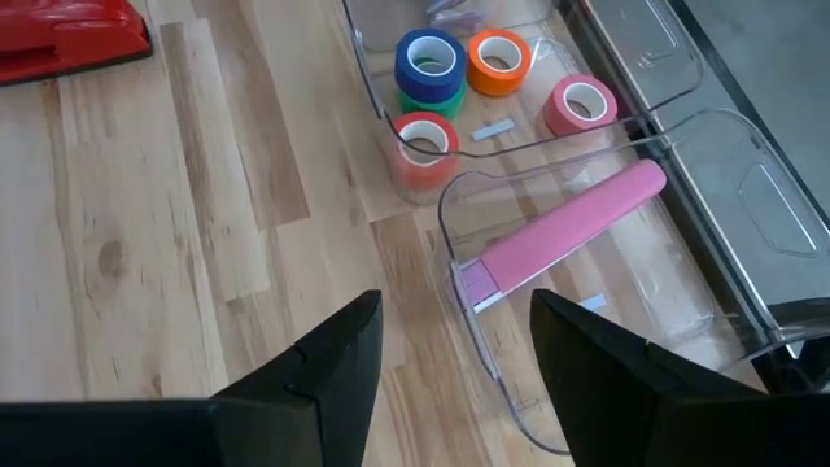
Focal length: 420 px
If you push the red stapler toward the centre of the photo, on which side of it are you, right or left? Left.
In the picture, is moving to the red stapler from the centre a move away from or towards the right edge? Away from.
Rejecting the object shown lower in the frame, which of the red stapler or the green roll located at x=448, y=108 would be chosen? The red stapler.
